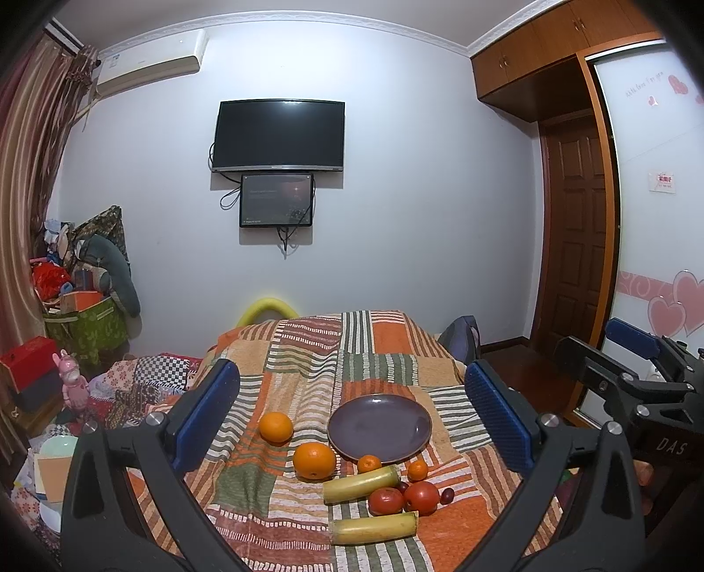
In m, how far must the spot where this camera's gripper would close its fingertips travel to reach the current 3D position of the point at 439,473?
0.35

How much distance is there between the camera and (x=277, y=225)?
4.479 ft

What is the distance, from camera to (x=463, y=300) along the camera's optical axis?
1.83 meters

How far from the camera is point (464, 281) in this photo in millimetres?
1802

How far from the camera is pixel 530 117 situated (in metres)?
1.59

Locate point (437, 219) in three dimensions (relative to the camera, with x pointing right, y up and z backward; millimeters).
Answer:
(545, 415, -1658)

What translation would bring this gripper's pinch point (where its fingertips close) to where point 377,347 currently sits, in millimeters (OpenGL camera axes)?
(72, -150, -645)

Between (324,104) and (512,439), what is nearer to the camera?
(512,439)

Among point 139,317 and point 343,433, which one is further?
point 139,317

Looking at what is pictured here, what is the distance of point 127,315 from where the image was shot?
1.27 m

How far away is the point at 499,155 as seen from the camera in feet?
5.53

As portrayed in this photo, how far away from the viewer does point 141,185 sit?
3.814 feet

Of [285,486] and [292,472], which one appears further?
[292,472]

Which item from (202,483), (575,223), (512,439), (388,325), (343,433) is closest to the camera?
(512,439)

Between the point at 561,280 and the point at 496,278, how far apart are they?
1.931ft

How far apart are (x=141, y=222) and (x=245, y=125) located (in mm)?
836

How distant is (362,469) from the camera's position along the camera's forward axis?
0.34 m

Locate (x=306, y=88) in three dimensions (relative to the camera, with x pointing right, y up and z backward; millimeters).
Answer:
(-281, 1175, -1297)

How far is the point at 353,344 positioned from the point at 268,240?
0.91 m

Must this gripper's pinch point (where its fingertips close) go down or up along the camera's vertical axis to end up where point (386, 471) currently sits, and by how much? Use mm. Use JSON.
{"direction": "down", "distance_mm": 227}

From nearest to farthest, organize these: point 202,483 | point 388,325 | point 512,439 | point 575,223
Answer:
point 512,439 < point 202,483 < point 388,325 < point 575,223

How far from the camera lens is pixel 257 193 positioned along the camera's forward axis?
1.30 meters

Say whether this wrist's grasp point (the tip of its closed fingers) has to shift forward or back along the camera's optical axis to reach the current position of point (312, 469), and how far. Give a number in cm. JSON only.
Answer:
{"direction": "forward", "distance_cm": 19.6}

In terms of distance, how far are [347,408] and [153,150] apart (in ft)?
5.56

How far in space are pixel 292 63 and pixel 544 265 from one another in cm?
240.6

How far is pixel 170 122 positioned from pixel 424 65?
5.689ft

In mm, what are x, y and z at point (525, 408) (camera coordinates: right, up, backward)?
(61, -44, -74)
